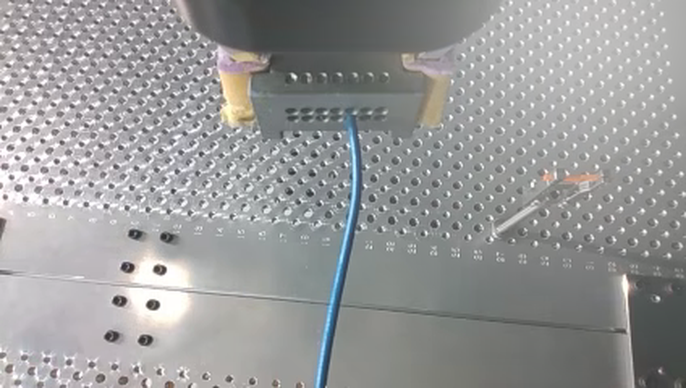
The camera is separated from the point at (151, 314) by 43.3 cm.
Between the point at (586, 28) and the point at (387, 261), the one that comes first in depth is the point at (387, 261).
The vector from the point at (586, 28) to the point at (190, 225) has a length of 45.2 cm.
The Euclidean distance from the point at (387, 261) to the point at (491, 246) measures 9.6 cm.
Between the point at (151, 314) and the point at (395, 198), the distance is 24.5 cm.
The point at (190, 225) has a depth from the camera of 45.7 cm.
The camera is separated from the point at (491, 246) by 44.8 cm.
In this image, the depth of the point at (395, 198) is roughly 46.5 cm.
